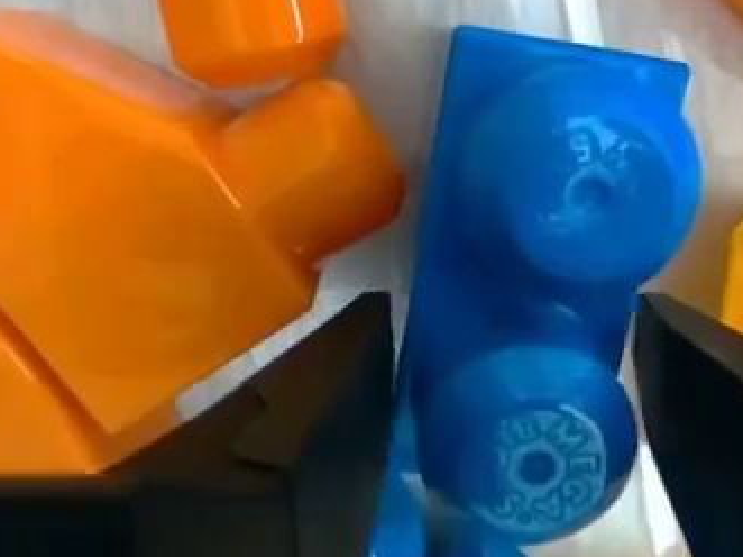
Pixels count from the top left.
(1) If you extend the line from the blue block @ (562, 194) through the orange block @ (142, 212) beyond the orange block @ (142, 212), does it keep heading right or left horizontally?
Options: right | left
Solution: left
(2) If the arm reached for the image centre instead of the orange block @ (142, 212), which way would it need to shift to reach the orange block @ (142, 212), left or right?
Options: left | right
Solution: left
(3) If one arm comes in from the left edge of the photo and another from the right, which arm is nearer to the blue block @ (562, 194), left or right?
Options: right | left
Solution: right
